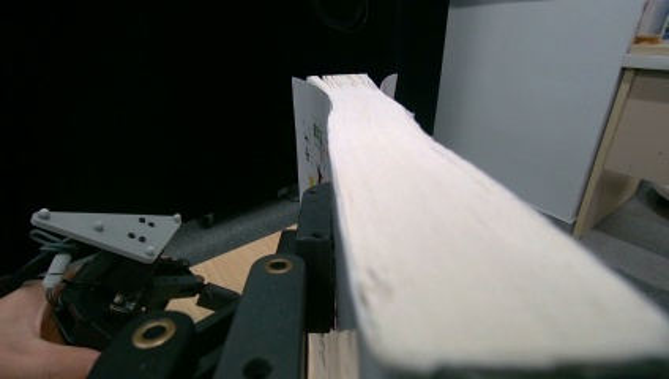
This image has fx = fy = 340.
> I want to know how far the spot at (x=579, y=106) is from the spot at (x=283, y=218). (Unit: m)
1.265 m
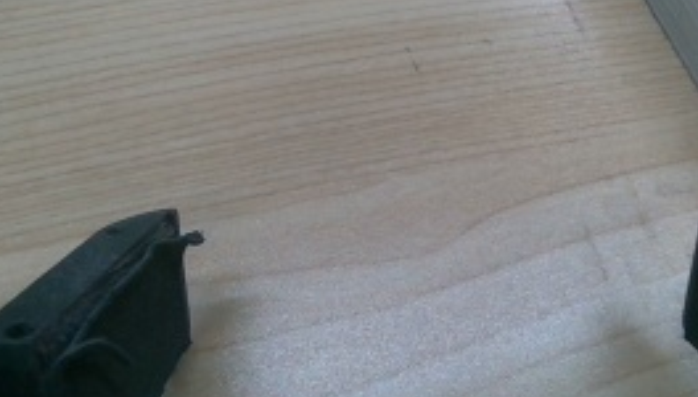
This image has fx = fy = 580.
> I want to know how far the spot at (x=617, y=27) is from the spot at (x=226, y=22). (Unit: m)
0.096 m
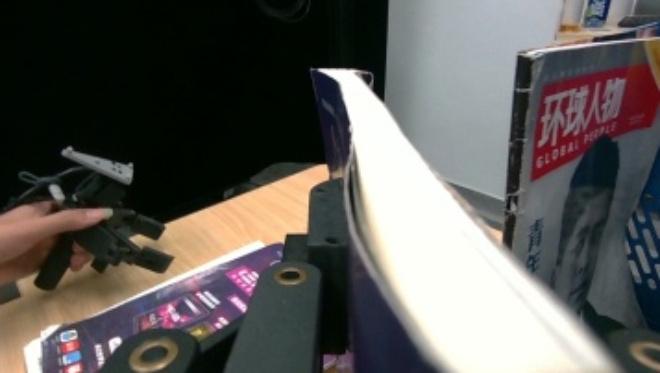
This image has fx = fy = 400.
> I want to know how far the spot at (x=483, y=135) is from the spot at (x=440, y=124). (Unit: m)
0.203 m
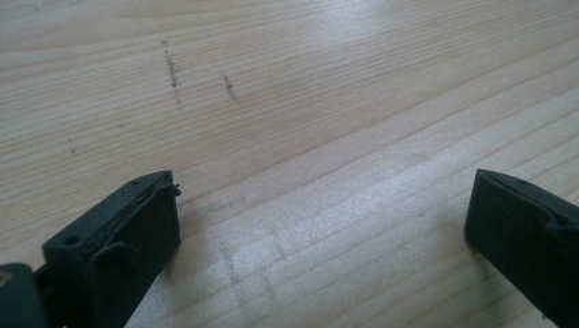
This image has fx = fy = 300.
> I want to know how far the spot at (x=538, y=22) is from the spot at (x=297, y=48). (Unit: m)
0.119 m
